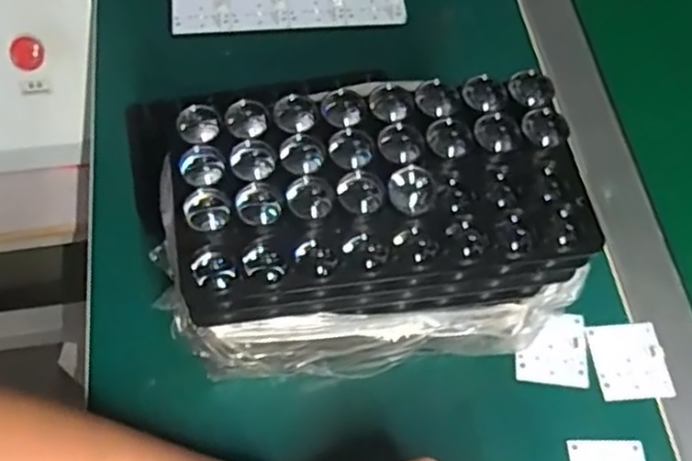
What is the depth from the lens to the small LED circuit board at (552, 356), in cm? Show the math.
Opposite edges: (564, 313), (564, 387)
Actual size across the line of sight ~ 4.7 cm
Size in the image = 387 - 313 = 74 px
Focal length ~ 690 px
Distance from the camera = focal length * actual size / size in the image = 690 * 4.7 / 74 = 43.8 cm
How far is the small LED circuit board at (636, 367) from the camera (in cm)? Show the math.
Opposite edges: (585, 328), (675, 395)
Actual size across the line of sight ~ 7.1 cm
Size in the image = sqrt((675 - 585)**2 + (395 - 328)**2) = 112 px
Distance from the camera = focal length * actual size / size in the image = 690 * 7.1 / 112 = 43.7 cm
